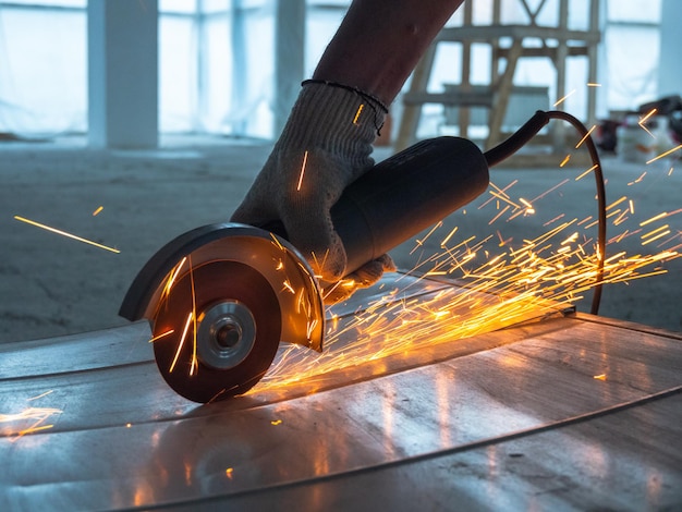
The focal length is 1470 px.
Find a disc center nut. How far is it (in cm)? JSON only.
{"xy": [226, 334], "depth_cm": 114.4}
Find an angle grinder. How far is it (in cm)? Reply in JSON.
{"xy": [272, 280], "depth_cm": 116.6}
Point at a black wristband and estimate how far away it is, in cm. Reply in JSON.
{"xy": [348, 88], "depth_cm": 122.4}
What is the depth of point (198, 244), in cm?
110.3
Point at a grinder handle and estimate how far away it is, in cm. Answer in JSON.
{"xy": [404, 197], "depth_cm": 123.5}
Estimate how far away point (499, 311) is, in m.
1.47
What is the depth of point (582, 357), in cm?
128.3
